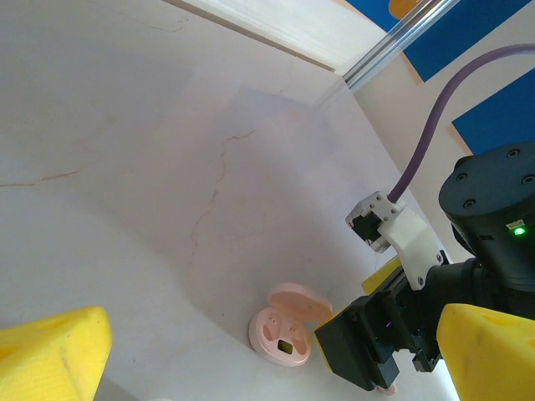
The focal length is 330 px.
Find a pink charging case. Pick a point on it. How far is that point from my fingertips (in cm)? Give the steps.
Where the fingertips would meet: at (273, 322), depth ≈ 9.4 cm
Pink charging case: at (279, 336), depth ≈ 26.8 cm
Ahead = object depth − fingertip depth = 26.8 − 9.4 = 17.4 cm
Right of the fingertips ≈ 0.8 cm
Down from the fingertips ≈ 7.7 cm
Distance = √(ahead² + right² + down²) = √(17.4² + 0.8² + 7.7²) = 19.0 cm
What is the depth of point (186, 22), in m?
0.457
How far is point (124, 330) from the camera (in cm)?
21.3
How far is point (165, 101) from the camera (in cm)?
34.9
